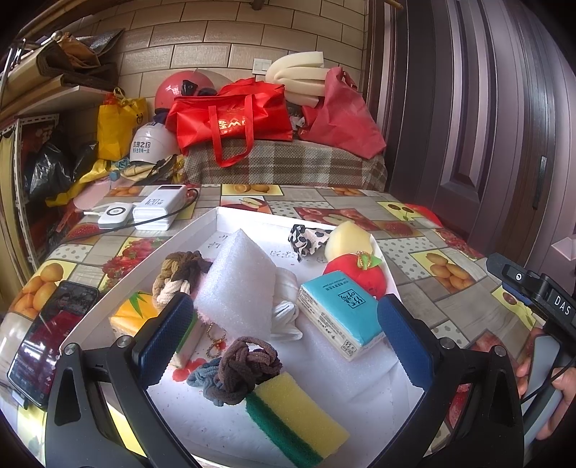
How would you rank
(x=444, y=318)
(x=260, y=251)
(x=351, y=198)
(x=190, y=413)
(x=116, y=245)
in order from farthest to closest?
(x=351, y=198) → (x=116, y=245) → (x=444, y=318) → (x=260, y=251) → (x=190, y=413)

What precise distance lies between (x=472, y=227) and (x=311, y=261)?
2.340ft

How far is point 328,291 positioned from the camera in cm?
17.1

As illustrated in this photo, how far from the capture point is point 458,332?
0.192 meters

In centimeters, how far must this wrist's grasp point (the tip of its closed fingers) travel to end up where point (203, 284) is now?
5.2

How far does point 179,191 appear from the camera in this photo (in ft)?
1.326

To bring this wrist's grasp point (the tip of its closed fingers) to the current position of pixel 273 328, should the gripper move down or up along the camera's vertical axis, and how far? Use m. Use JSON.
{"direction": "down", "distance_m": 0.034}

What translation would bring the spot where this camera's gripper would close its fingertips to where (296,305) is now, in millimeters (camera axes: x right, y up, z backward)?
(9, -20, -37)

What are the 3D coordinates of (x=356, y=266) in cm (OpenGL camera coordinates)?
(7.5, -3.2, -22.3)

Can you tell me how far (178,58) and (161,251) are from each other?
3.328ft

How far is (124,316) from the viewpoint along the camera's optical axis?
136 mm

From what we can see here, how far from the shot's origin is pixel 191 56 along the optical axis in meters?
0.700

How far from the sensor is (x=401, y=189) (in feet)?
2.747

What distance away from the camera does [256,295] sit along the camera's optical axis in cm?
15.1

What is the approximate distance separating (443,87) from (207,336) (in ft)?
3.702

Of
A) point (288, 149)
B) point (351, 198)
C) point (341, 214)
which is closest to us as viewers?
point (341, 214)

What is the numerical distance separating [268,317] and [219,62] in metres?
1.080

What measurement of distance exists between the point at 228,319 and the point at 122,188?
587 millimetres

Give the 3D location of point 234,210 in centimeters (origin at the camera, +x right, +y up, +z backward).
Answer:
(-7.8, 3.9, -33.6)

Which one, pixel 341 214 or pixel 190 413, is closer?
pixel 190 413

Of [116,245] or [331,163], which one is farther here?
[331,163]

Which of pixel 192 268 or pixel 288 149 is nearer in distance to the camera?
pixel 192 268

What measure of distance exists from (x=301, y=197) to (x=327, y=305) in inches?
17.32

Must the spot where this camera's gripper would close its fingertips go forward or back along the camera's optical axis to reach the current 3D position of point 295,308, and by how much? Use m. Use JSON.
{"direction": "forward", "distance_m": 0.034}

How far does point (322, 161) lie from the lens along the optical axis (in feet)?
2.391

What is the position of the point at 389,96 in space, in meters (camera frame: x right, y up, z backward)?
(0.445, 0.593, -0.735)

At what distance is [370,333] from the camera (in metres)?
0.138
